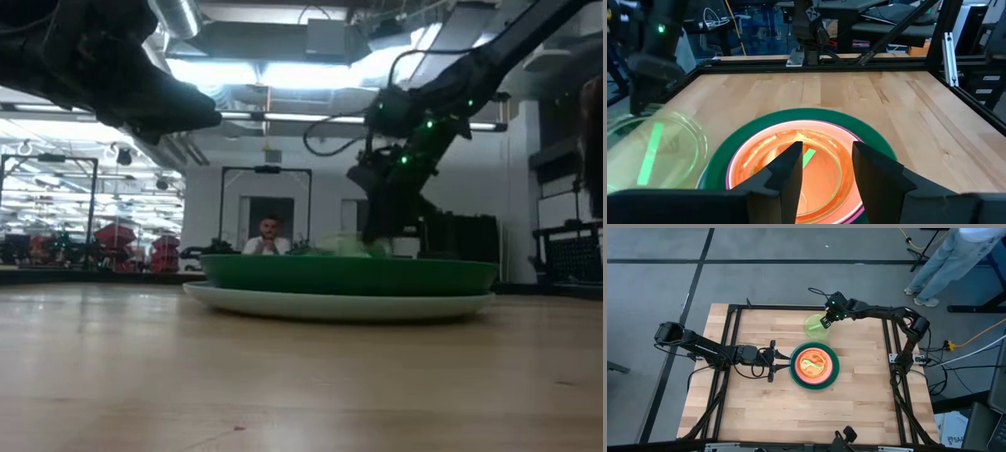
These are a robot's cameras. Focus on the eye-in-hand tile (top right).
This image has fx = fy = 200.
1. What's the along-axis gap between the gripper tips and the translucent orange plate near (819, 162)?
14.3 cm
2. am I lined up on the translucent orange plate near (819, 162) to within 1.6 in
nope
